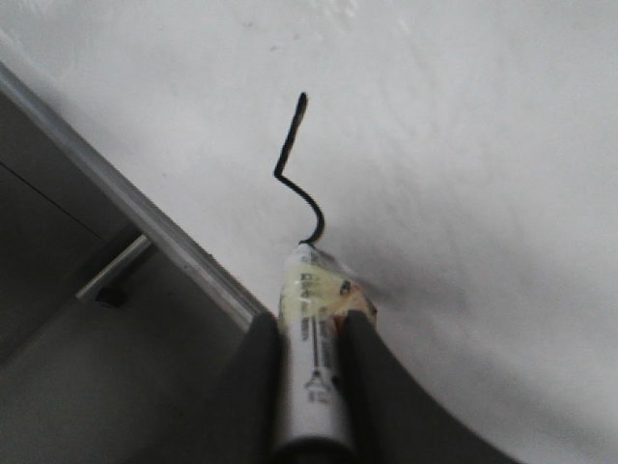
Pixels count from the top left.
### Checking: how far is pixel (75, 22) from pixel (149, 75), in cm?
7.6 cm.

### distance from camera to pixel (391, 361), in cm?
8.9 cm.

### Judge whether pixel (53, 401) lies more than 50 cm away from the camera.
Yes.

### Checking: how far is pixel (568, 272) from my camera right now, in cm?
14.0 cm.

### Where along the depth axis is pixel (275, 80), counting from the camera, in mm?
194 mm.

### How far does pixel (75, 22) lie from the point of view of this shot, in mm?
279 mm.

